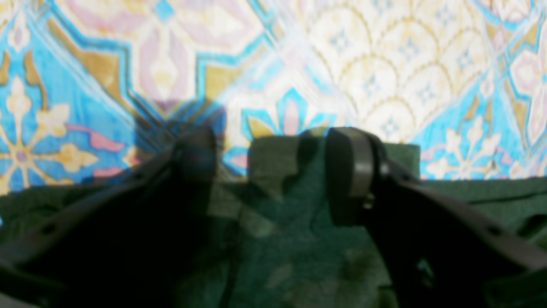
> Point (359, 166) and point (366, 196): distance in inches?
0.5 in
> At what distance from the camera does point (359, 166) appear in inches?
3.2 in
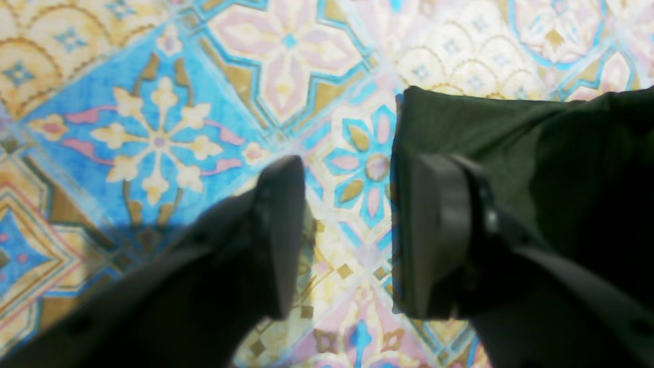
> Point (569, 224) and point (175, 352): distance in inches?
9.6 in
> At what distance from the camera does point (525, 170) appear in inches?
9.0 in
